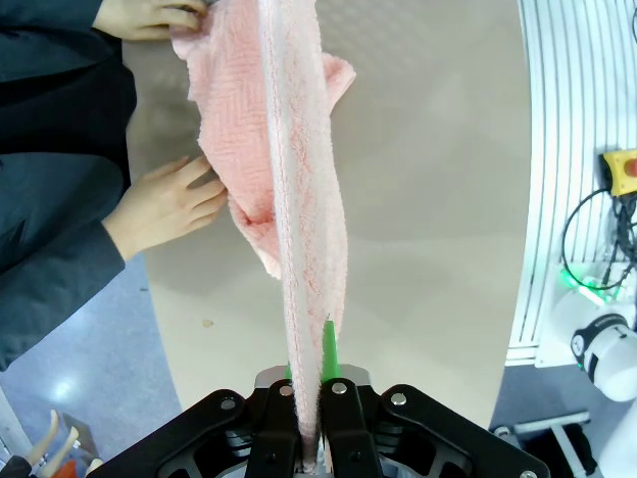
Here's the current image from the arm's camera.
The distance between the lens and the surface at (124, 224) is 40.0 cm.
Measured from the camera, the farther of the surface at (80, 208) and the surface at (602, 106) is the surface at (602, 106).
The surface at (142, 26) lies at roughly 40.8 cm from the camera.
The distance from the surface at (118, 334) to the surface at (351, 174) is 176.5 cm.
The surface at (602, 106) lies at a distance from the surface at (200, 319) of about 84.3 cm.
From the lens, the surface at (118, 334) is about 173.1 cm away.
